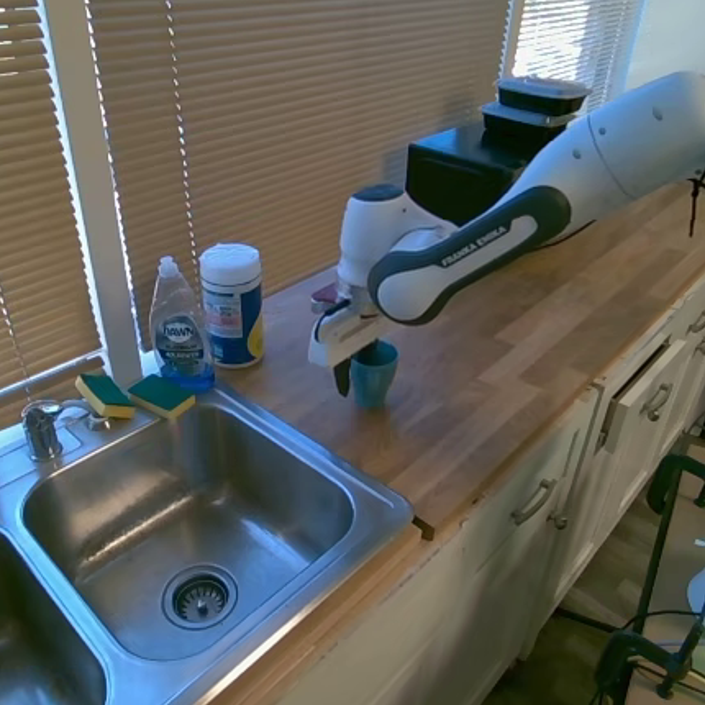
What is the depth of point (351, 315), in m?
0.951
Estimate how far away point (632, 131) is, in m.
0.665
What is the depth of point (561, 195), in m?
0.704
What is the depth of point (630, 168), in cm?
67.6
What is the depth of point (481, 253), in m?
0.748
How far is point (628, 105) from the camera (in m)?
0.674
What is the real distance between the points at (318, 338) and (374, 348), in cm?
15.5
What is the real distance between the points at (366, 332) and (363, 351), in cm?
7.6
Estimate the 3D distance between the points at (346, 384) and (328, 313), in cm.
16.6
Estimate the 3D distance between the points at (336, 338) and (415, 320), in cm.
15.9
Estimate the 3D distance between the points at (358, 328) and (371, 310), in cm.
4.6
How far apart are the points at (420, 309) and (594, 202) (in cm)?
22.3
